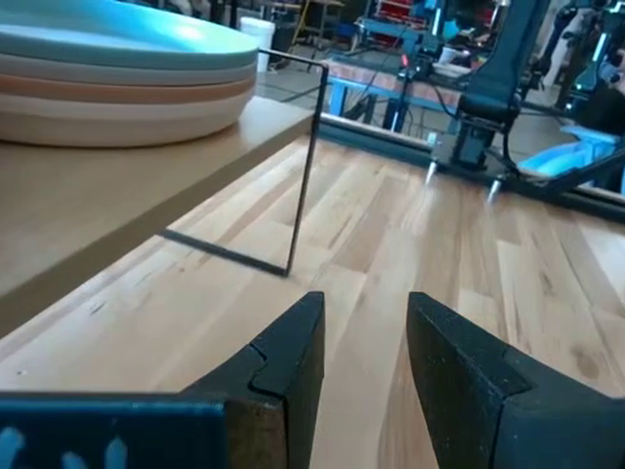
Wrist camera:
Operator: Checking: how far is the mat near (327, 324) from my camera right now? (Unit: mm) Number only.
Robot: no mat in this image
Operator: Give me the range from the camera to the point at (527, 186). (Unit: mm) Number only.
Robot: 682
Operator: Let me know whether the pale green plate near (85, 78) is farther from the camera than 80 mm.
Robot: yes
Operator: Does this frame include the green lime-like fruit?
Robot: no
